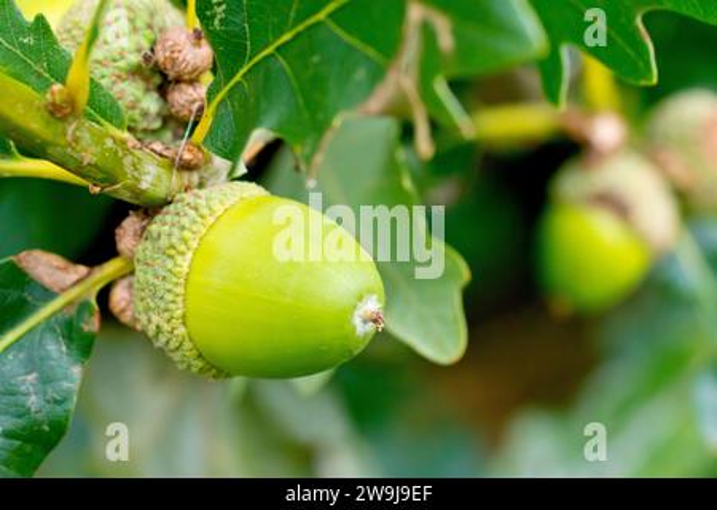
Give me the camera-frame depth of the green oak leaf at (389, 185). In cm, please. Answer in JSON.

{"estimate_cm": 19.8}

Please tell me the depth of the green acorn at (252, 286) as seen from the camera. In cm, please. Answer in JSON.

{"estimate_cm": 16.2}

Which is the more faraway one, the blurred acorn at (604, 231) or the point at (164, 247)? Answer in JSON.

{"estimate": "blurred acorn at (604, 231)"}

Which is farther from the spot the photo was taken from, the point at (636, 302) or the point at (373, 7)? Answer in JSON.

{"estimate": "point at (636, 302)"}

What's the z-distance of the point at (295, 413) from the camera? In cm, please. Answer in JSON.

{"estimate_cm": 24.7}

